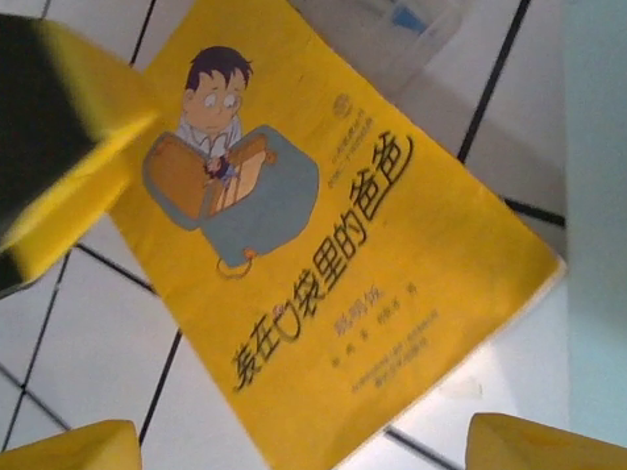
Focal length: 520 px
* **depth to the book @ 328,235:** 21.0 cm
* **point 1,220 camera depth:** 11.7 cm
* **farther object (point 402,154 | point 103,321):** point 103,321
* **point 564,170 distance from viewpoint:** 19.0 cm
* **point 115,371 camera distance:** 27.8 cm
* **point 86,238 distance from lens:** 30.1 cm
